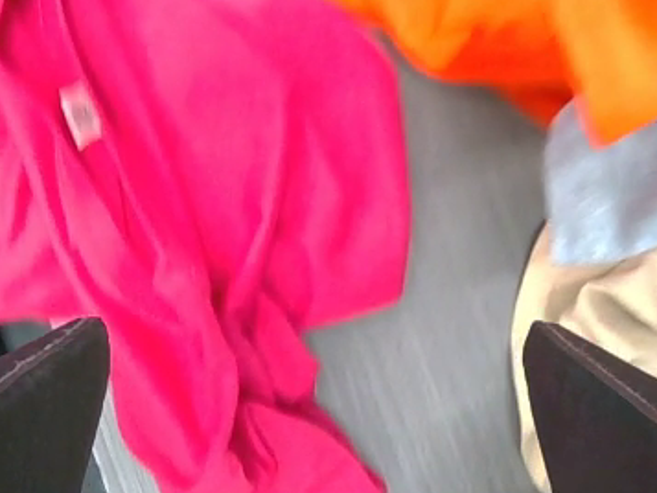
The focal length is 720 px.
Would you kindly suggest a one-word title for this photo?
Fabrics
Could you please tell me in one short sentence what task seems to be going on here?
A gripper appears to be handling or sorting pieces of cloth.
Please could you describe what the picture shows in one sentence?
Crumpled pink, orange, light blue and cream fabrics lie on a grey surface, with two dark gripper fingers at the lower edges of the view.
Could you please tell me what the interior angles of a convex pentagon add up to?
540 degrees
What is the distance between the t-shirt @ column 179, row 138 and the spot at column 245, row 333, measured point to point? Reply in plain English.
About 11.4 centimeters.
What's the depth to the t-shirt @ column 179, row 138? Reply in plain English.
Somewhere near 39.9 centimeters.
